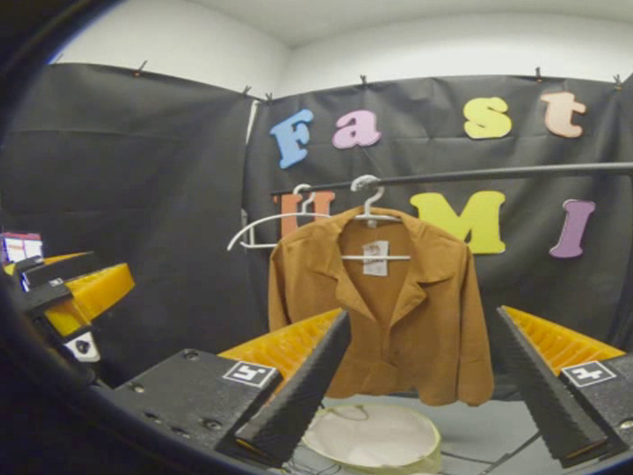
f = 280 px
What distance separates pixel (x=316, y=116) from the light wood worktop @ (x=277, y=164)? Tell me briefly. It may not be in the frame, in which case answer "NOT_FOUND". NOT_FOUND
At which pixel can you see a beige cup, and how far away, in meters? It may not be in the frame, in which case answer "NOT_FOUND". NOT_FOUND
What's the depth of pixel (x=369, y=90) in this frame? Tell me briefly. Around 1.029 m.
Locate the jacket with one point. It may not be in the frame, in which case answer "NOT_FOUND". (x=392, y=309)
